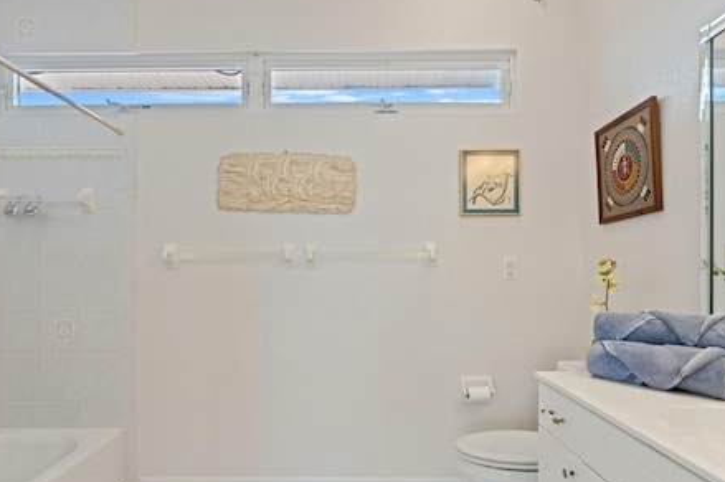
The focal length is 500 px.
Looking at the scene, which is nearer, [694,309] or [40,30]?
[694,309]

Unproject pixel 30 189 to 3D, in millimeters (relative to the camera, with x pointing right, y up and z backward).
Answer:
(-1627, 251, -2414)

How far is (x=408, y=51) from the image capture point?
8.27 ft

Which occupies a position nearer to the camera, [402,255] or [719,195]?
[719,195]

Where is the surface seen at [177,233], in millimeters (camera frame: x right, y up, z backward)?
(-918, 33, -2442)

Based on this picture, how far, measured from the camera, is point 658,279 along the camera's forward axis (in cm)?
181

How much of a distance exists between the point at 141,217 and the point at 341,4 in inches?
56.5

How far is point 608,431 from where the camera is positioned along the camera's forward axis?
114cm

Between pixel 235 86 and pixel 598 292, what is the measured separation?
6.66 ft

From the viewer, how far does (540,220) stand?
2473mm

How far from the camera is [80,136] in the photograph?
8.03 ft

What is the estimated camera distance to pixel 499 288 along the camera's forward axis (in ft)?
8.03

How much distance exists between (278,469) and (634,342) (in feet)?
5.73

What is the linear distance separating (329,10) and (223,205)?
1086 mm

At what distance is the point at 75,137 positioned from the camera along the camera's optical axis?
96.3 inches

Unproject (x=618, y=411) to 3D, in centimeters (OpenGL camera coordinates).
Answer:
(59, -40, -113)

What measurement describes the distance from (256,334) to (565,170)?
1.72m

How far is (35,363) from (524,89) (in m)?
2.76

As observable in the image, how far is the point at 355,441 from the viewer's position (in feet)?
7.85

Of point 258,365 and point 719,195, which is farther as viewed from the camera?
point 258,365

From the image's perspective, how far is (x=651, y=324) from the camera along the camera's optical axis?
144 cm
